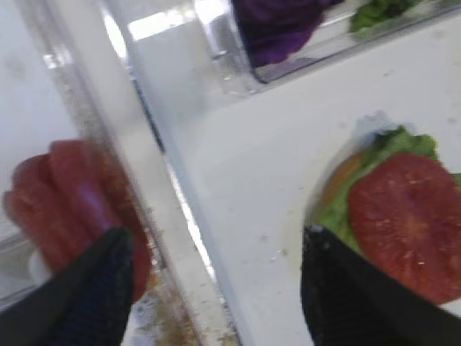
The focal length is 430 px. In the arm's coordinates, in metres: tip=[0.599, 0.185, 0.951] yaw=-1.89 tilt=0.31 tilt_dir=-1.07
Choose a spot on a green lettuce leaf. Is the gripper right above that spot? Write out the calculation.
Green lettuce leaf: at (388, 143)
Where the gripper would land: (168, 178)
Gap right in the image ≈ 0.120 m
Gap up in the image ≈ 0.017 m
Image right, in the arm's axes = (cos(yaw), sin(yaw)) = (cos(-1.89), sin(-1.89)) = (-0.314, -0.949)
Image up, in the arm's axes = (-sin(yaw), cos(yaw)) = (0.949, -0.314)
Move = gap right × image right + gap up × image up = 0.120 × (-0.314, -0.949) + 0.017 × (0.949, -0.314) = (-0.022, -0.119) m
Goal = tip + move = (0.599, 0.185) + (-0.022, -0.119) = (0.577, 0.066) m
Distance to move = √((-0.022)² + (-0.119)²) = 0.121 m
Lined up (within 0.02 m)? 0.121 ≥ 0.02, so no
